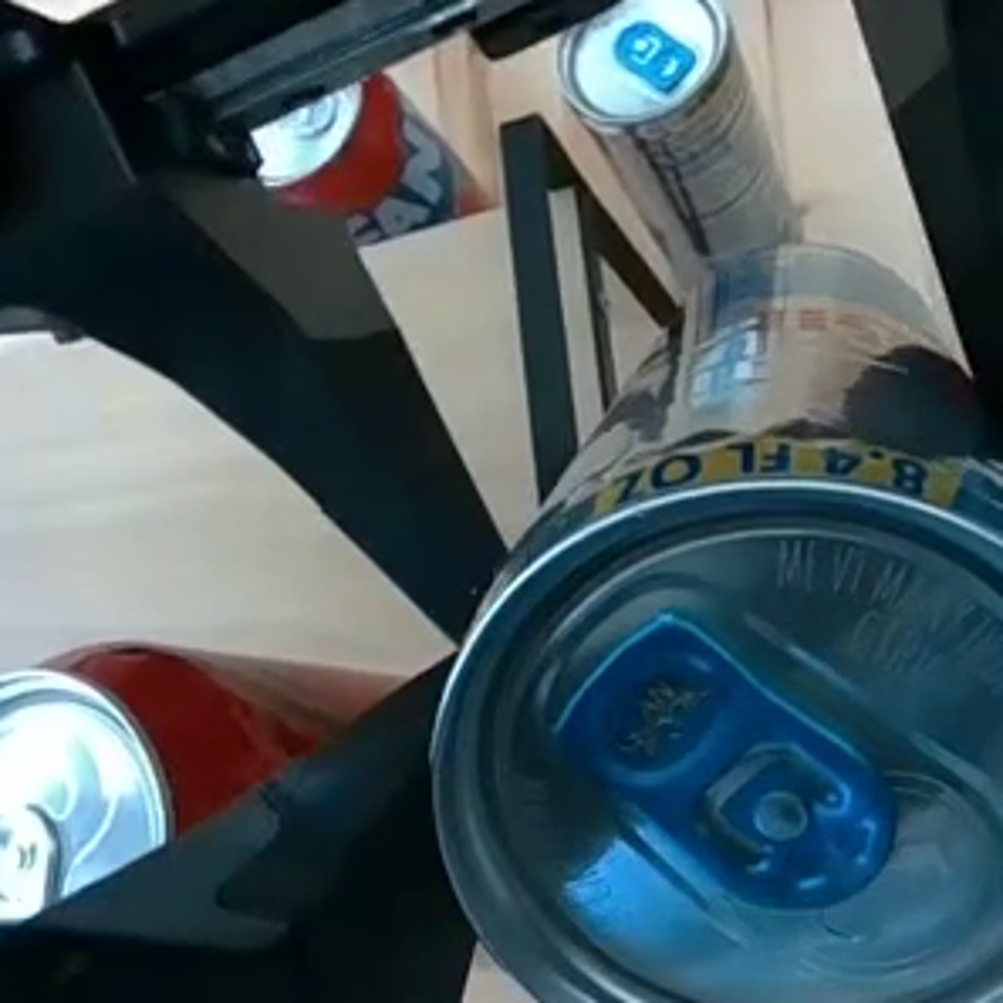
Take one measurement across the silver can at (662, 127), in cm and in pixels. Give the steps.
Physical size ≈ 4.7 cm
Edge pixels: (607, 152), (750, 90)
Apparent size = √((750 − 607)² + (152 − 90)²) = 156 px
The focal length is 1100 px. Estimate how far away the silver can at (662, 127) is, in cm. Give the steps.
Depth = focal length × physical size ÷ apparent size = 1100 × 4.7 ÷ 156 = 33.1 cm
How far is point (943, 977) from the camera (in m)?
0.078
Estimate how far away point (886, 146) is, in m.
0.428
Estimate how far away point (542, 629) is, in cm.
7.7
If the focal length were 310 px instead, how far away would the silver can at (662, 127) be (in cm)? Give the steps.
Depth = focal length × physical size ÷ apparent size = 310 × 4.7 ÷ 156 = 9.3 cm
